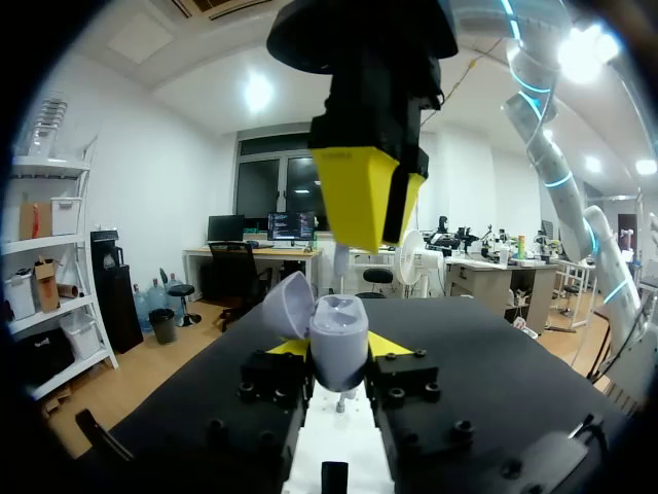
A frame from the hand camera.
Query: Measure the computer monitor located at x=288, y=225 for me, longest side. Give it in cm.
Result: 56.4 cm
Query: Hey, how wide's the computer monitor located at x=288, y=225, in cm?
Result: 33.1 cm
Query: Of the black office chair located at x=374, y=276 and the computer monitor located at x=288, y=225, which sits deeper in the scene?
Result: the computer monitor
